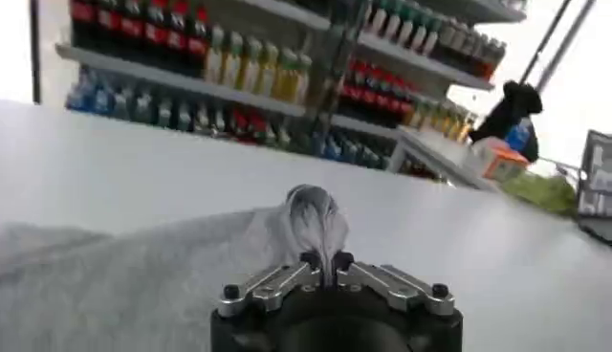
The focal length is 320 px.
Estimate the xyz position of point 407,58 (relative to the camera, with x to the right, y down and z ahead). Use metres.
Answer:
(0.461, -0.553, 1.437)

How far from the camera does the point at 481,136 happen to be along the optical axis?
4.882 ft

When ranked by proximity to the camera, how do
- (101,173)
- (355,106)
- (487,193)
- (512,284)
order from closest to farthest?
(101,173), (512,284), (487,193), (355,106)

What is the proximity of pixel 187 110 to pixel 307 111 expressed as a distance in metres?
0.503

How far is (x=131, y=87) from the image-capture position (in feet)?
4.189

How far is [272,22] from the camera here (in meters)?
1.484

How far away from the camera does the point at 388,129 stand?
1495 mm

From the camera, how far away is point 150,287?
0.811 ft

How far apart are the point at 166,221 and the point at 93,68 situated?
1.320 m

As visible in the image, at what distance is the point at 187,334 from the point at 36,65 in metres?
1.137

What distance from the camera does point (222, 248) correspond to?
30.1 cm

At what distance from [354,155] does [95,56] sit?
109.1 cm

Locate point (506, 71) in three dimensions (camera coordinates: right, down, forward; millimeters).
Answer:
(1465, -799, 2300)

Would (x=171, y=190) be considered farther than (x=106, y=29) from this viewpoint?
No

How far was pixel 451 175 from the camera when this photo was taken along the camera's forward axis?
108.5 cm

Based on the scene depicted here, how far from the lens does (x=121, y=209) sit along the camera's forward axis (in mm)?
317

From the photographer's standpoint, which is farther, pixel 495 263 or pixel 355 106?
pixel 355 106

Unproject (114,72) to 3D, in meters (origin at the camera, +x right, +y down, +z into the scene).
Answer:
(-0.788, -0.440, 1.279)

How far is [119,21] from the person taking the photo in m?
1.046

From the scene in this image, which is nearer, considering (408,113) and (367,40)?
(367,40)

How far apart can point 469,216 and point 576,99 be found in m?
2.664

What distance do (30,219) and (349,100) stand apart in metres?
1.319

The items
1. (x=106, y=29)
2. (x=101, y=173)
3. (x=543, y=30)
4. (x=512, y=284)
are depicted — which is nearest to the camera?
(x=101, y=173)
